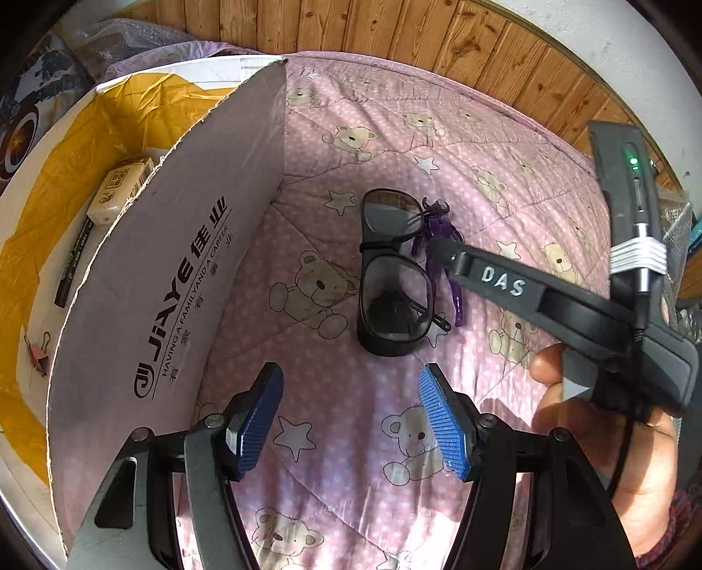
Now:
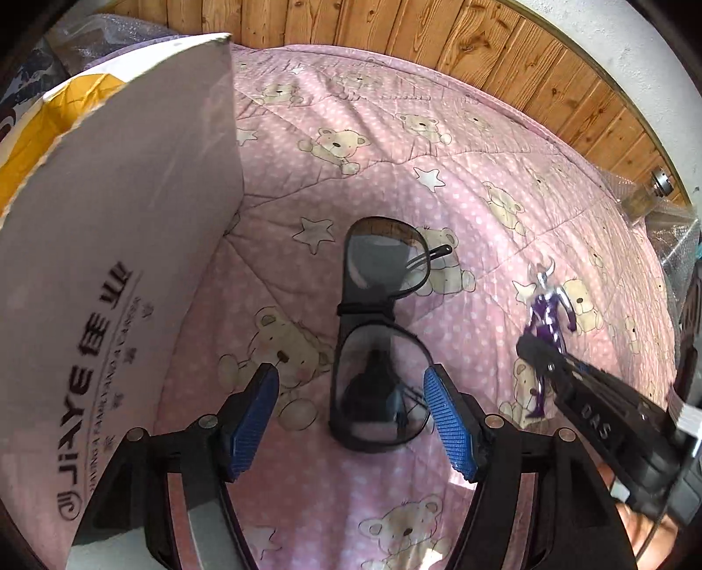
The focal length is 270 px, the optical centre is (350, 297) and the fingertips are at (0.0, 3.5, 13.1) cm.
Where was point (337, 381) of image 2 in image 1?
[362, 299]
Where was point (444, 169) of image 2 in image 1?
[439, 156]
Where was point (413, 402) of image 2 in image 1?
[419, 313]
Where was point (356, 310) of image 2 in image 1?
[373, 246]
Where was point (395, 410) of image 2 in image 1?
[406, 321]
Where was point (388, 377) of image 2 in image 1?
[400, 296]
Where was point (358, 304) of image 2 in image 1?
[374, 242]
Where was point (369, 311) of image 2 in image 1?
[382, 246]
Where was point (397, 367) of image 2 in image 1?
[405, 288]
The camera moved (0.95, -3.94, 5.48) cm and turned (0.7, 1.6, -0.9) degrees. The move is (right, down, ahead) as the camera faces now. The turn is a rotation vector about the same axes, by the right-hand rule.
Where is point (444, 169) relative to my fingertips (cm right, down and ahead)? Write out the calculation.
In image 1: (439, 156)
Lens distortion: too large to triangulate
Depth ~ 22.6 cm
Right of the camera ~ 9.0 cm
Down from the camera ~ -12.3 cm
From the fingertips = (right, down, depth) - fingertips = (9.0, -12.3, 22.6) - (0.0, 3.5, 13.1) = (9.0, -15.8, 9.5) cm
If I closed now, would that point be between the fingertips? no
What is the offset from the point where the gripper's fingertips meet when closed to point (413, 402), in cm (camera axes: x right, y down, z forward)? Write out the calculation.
In image 1: (419, 313)
Lens distortion: too large to triangulate
Depth ~ 12.4 cm
Right of the camera ~ 3.1 cm
Down from the camera ~ 5.2 cm
From the fingertips = (right, down, depth) - fingertips = (3.1, 5.2, 12.4) - (0.0, 3.5, 13.1) = (3.1, 1.7, -0.7) cm
If I closed now, would that point be between the fingertips? maybe
